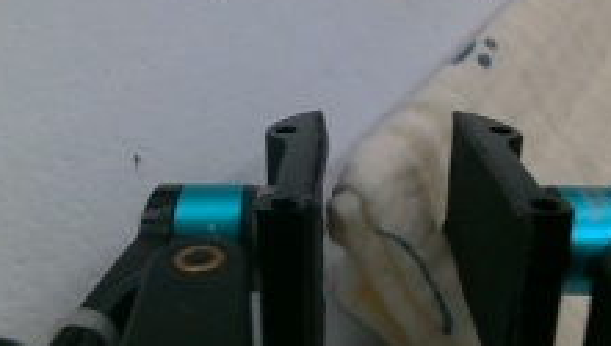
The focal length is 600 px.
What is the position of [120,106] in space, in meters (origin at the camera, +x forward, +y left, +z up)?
(0.127, 0.039, 0.014)

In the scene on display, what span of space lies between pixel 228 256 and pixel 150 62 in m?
0.075

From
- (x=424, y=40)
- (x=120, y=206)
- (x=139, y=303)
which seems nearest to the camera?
(x=139, y=303)

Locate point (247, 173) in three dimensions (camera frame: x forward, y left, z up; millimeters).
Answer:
(124, 12, 0)

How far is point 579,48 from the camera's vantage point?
0.146 m

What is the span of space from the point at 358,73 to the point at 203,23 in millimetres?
38

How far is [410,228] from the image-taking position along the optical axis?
9.5cm

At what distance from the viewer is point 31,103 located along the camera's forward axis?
0.125 meters

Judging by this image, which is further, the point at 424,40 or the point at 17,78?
the point at 424,40

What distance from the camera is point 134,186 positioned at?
0.119 m

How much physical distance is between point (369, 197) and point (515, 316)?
1.14 inches

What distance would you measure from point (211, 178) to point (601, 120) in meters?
0.088

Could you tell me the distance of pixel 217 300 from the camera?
64mm

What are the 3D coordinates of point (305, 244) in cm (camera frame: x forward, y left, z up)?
(7.3, 0.0, -0.9)

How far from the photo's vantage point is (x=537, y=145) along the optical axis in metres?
0.123

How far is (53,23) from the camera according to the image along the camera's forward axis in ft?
0.442

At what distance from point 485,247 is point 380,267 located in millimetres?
18

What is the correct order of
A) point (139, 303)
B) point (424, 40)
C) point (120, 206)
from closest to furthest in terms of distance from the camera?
point (139, 303)
point (120, 206)
point (424, 40)

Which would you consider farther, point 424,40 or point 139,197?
point 424,40

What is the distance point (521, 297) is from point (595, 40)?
0.105 metres

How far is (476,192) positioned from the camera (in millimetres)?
85

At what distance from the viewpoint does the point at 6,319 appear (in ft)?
0.344

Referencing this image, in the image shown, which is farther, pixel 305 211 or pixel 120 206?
pixel 120 206
